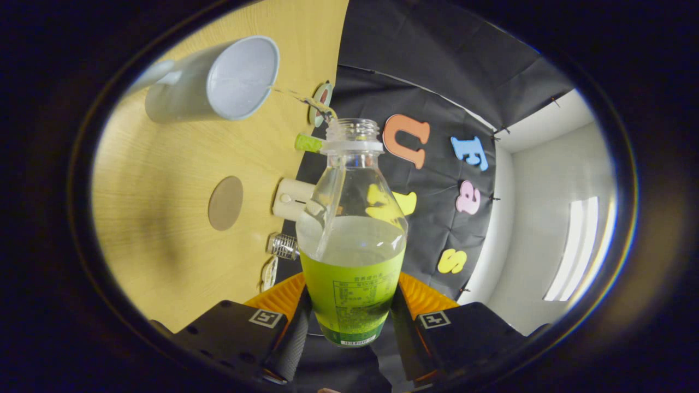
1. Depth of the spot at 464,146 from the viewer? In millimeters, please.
Its depth is about 995 mm.
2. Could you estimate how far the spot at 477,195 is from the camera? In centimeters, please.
104.4 cm from the camera.
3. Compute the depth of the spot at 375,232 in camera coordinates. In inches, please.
I'd estimate 3.3 in.
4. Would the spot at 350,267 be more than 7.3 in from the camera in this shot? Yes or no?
No.
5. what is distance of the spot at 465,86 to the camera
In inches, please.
Depth: 28.2 in.
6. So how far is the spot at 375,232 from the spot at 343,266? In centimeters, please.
About 2.5 cm apart.
